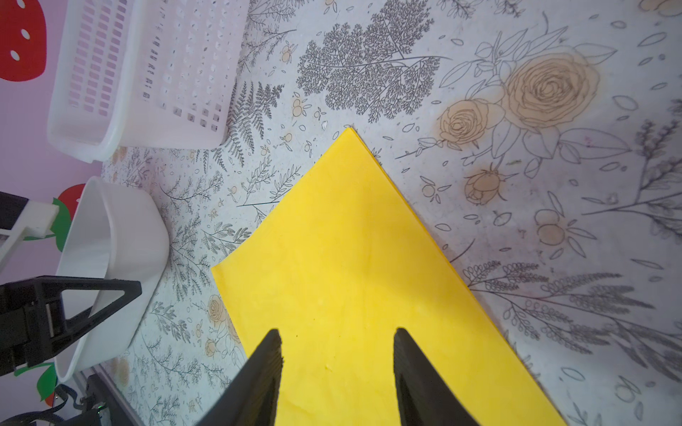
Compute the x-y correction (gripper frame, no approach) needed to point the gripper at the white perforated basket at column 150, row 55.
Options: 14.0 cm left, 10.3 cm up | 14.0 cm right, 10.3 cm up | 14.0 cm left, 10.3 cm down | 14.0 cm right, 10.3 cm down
14.0 cm left, 10.3 cm up
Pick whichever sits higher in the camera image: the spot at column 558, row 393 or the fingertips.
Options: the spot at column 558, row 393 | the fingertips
the fingertips
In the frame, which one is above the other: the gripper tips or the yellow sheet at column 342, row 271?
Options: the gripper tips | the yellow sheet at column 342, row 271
the yellow sheet at column 342, row 271
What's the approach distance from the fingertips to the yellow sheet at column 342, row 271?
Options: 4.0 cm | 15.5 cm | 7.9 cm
7.9 cm
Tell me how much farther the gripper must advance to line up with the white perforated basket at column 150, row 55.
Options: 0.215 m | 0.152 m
0.152 m
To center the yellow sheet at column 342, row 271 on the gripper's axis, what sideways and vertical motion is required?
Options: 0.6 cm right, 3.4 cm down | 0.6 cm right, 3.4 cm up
0.6 cm right, 3.4 cm down
